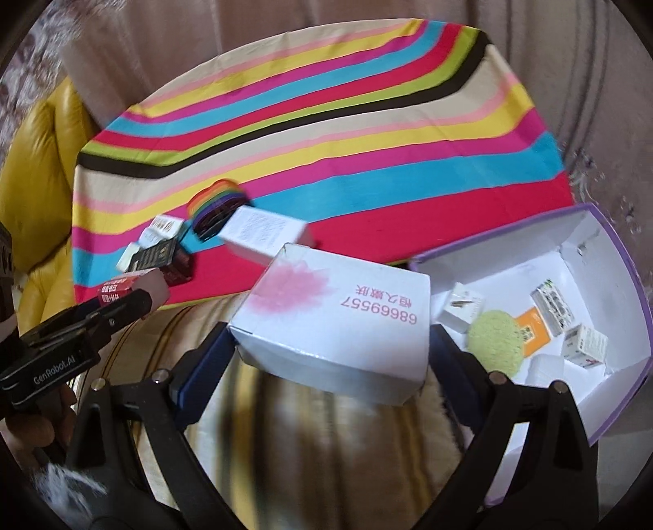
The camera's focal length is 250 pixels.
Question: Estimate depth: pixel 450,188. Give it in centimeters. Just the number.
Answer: 26

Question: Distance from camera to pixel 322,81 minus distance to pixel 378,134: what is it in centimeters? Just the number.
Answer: 14

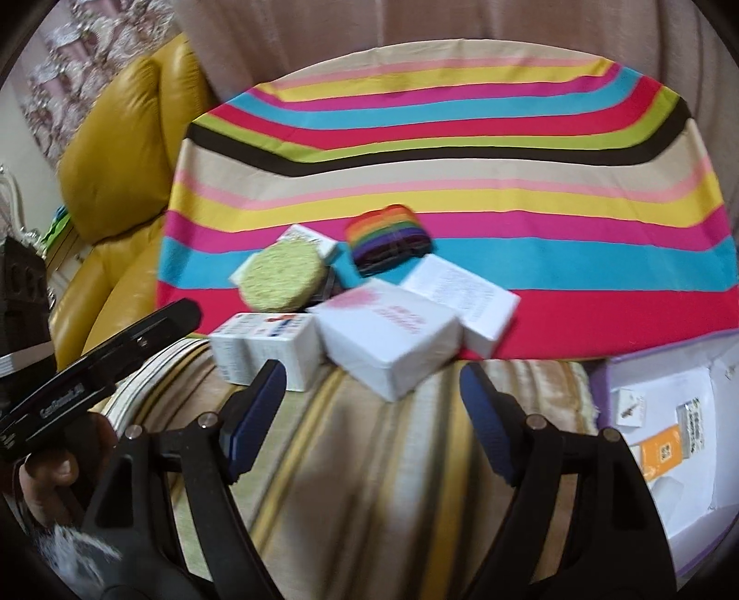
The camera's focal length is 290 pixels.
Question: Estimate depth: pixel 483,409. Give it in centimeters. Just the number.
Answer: 9

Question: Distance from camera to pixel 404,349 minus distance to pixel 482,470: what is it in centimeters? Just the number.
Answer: 4

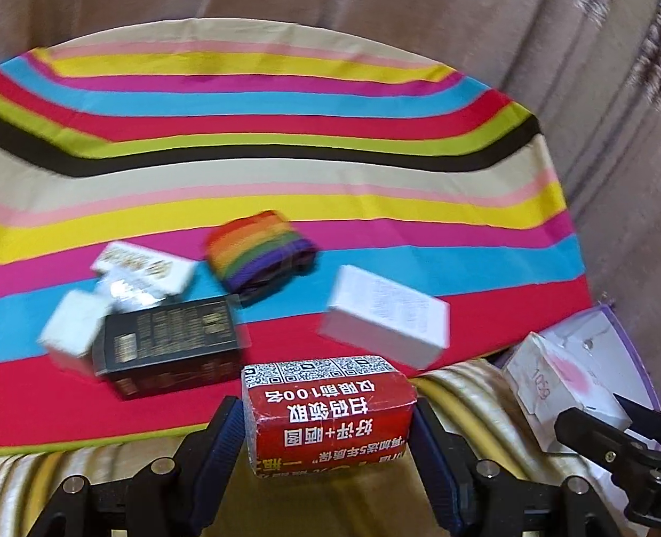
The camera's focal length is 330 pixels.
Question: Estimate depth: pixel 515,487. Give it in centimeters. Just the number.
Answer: 6

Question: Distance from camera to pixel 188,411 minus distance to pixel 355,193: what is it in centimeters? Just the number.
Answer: -21

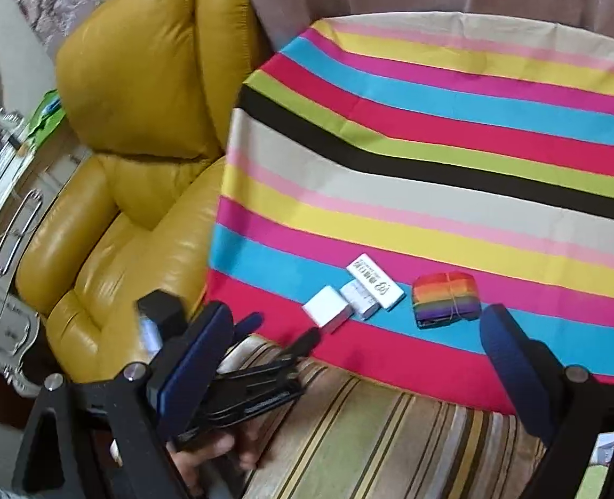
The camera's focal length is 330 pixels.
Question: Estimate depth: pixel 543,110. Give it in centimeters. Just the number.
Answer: 43

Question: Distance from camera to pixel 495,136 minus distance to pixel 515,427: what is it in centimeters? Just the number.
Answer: 20

